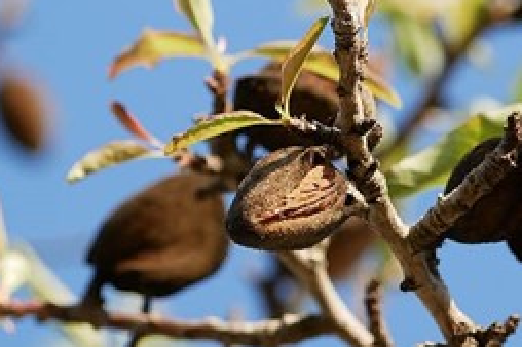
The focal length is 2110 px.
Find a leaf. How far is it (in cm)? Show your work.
Location: (327, 68)
Edges: (253, 48), (399, 97)
Span in the image = sqrt((399 - 253)^2 + (97 - 48)^2) = 154 px
Physical span: about 3.8 cm
Distance = focal length * physical span / span in the image = 2110 * 3.8 / 154 = 52.1 cm
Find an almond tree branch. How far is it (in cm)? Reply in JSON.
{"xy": [175, 327], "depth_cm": 56.8}
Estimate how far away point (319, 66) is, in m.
0.521
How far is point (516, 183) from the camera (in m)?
0.462
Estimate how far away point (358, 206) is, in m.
0.459
